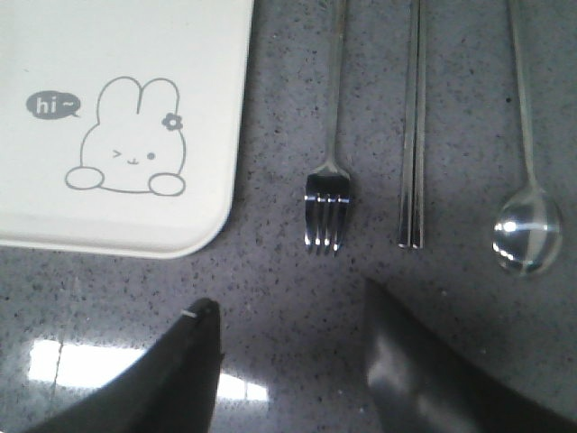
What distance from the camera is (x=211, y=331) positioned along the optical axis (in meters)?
0.101

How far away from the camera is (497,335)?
0.233 metres

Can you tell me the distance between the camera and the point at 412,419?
0.078 meters

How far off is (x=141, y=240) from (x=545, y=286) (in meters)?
0.219

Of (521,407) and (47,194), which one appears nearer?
(521,407)

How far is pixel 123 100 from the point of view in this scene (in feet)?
0.861

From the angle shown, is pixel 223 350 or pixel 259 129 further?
pixel 259 129

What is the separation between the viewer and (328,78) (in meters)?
0.266

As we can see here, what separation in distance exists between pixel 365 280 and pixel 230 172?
94 millimetres

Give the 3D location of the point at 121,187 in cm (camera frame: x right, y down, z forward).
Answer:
(-9.2, -1.1, 25.1)

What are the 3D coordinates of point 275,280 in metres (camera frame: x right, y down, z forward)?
(-0.006, 0.041, 0.240)

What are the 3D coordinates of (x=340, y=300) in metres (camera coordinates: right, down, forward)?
(0.029, 0.051, 0.238)

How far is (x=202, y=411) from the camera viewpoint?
0.307ft

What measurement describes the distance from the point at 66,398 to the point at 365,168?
199 mm

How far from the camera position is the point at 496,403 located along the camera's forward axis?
0.218ft

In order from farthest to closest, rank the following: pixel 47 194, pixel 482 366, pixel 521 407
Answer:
pixel 47 194, pixel 482 366, pixel 521 407

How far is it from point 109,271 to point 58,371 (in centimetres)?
5.6

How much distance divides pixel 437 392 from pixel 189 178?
0.664ft

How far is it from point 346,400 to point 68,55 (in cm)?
25.2

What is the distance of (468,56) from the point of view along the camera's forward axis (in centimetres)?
26.9

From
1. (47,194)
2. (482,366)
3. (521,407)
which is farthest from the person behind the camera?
(47,194)

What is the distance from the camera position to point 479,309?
23.6 centimetres

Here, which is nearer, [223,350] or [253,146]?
[223,350]
